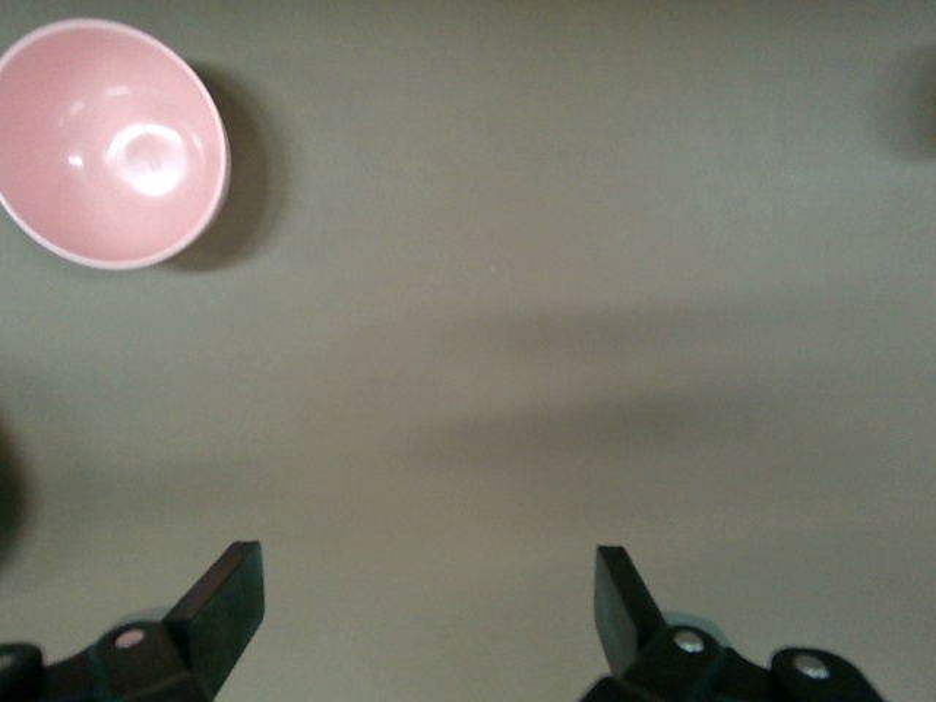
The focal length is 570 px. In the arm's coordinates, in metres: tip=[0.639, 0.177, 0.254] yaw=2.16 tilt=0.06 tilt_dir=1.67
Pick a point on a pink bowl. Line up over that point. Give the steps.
Pink bowl: pixel (114, 160)
Where the gripper would land: (434, 385)
Offset right in the image ≈ -0.205 m
Offset up in the image ≈ 0.158 m
Image right, in the arm's axes = (cos(yaw), sin(yaw)) = (cos(2.16), sin(2.16)) = (-0.556, 0.831)
Image up, in the arm's axes = (-sin(yaw), cos(yaw)) = (-0.831, -0.556)
Move = offset right * image right + offset up * image up = -0.205 * (-0.556, 0.831) + 0.158 * (-0.831, -0.556) = (-0.017, -0.258) m
New position = tip + move = (0.639, 0.177) + (-0.017, -0.258) = (0.622, -0.081) m
Distance to move = sqrt((-0.017)^2 + (-0.258)^2) = 0.259 m
Lined up already (within 0.02 m)? 0.259 >= 0.02, so no
